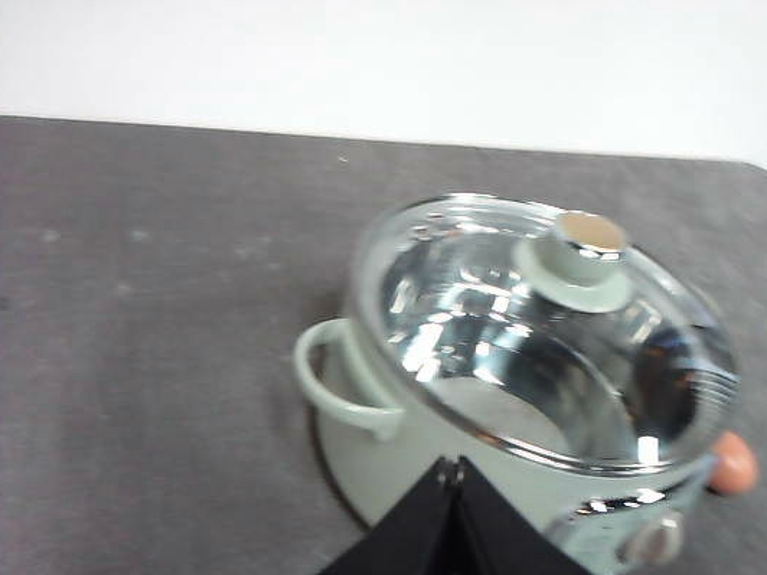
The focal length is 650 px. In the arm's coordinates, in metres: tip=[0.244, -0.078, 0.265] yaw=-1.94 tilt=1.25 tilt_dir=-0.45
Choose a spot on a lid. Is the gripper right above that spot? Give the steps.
Lid: at (493, 332)
Going straight down, the gripper lands: below the picture
Offset right in the picture ≈ 0.079 m
Offset up in the picture ≈ 0.302 m
Picture right, in the arm's axes = (cos(yaw), sin(yaw)) = (cos(-1.94), sin(-1.94)) = (-0.361, -0.933)
Picture up, in the arm's axes = (-sin(yaw), cos(yaw)) = (0.933, -0.361)
Move = offset right × picture right + offset up × picture up = 0.079 × (-0.361, -0.933) + 0.302 × (0.933, -0.361) = (0.253, -0.183) m
Target = tip + move = (0.244, -0.078) + (0.253, -0.183) = (0.497, -0.261) m
Distance to move = √(0.253² + (-0.183)²) = 0.312 m
Lined up (within 0.02 m)? 0.312 ≥ 0.02, so no
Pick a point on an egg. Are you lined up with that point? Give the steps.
Egg: at (734, 476)
Going straight down, the gripper lands: below the picture
Offset right in the picture ≈ 0.278 m
Offset up in the picture ≈ 0.237 m
Picture right, in the arm's axes = (cos(yaw), sin(yaw)) = (cos(-1.94), sin(-1.94)) = (-0.361, -0.933)
Picture up, in the arm's axes = (-sin(yaw), cos(yaw)) = (0.933, -0.361)
Move = offset right × picture right + offset up × picture up = 0.278 × (-0.361, -0.933) + 0.237 × (0.933, -0.361) = (0.121, -0.345) m
Target = tip + move = (0.244, -0.078) + (0.121, -0.345) = (0.365, -0.423) m
Distance to move = √(0.121² + (-0.345)²) = 0.366 m
Lined up (within 0.02 m)? 0.366 ≥ 0.02, so no
